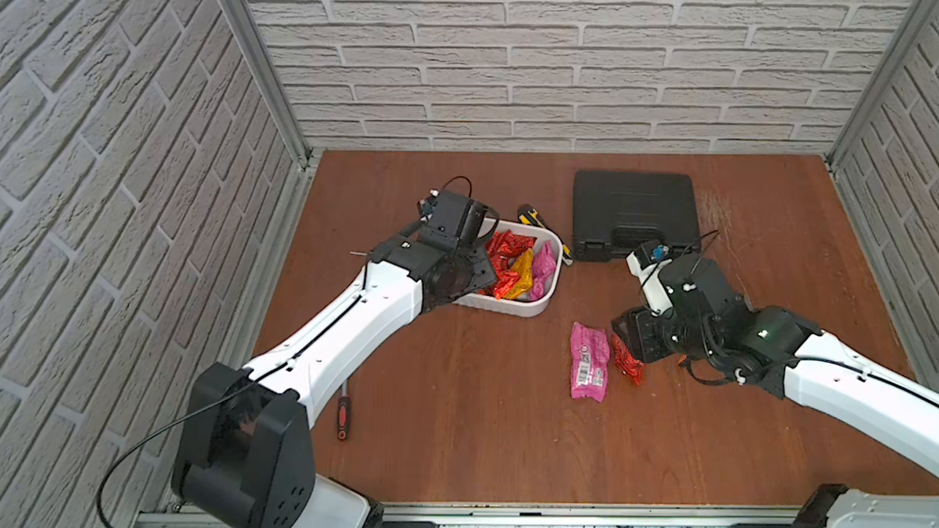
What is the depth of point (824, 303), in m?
1.008
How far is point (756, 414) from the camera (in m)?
0.880
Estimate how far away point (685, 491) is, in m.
0.808
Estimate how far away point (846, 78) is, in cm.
111.7
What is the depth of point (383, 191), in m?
1.187
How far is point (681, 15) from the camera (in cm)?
102.2
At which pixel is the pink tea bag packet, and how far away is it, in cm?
(589, 345), 91.2 cm
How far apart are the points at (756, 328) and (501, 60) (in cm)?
72.2
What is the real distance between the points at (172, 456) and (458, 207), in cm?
62.4
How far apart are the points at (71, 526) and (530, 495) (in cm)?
55.9
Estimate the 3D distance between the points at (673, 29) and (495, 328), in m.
0.636
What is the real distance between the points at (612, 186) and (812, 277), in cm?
40.9
